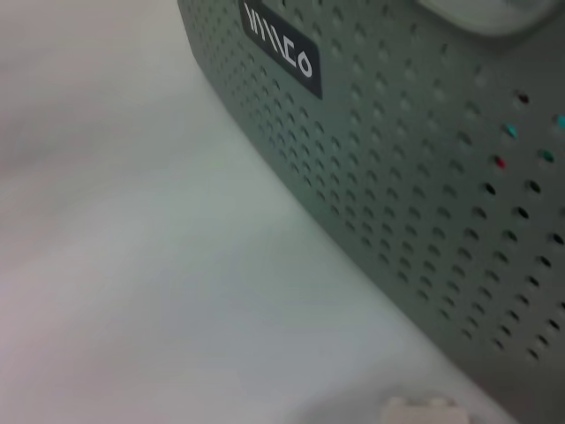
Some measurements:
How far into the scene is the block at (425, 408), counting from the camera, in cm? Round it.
I'd say 20cm.
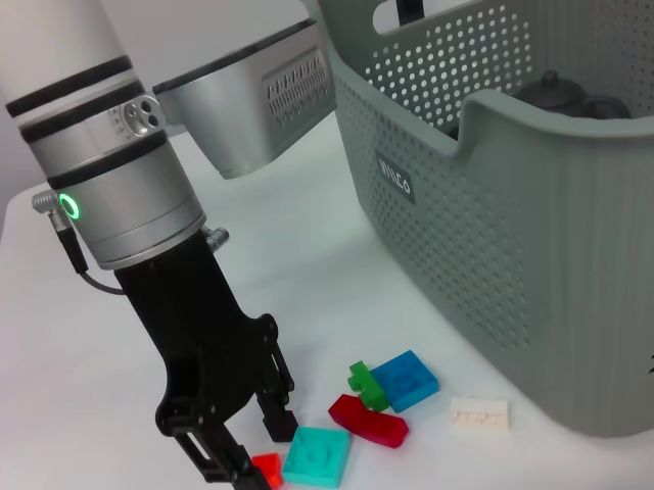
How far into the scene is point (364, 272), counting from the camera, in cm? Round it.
I'd say 48cm.
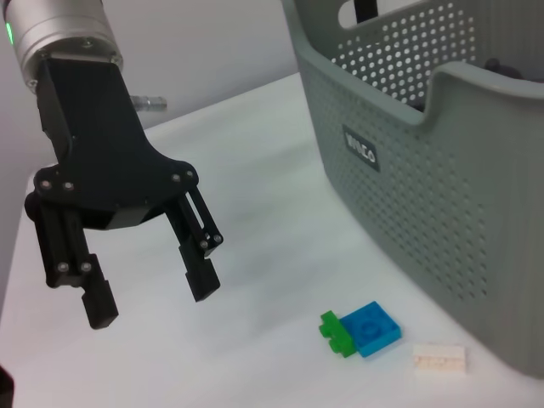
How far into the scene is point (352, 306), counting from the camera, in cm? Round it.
I'd say 39cm.
